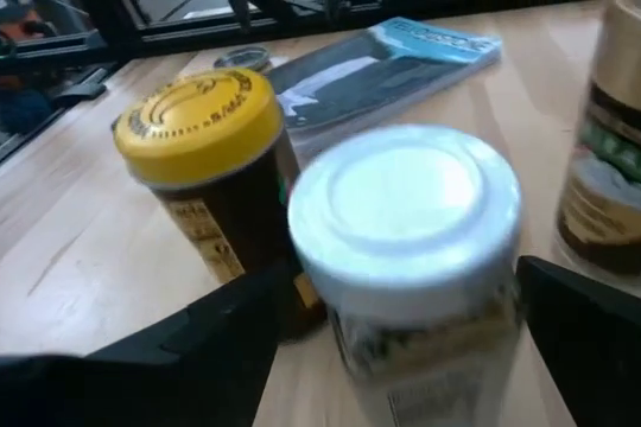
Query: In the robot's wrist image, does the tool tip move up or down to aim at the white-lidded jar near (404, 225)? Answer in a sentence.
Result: It's up.
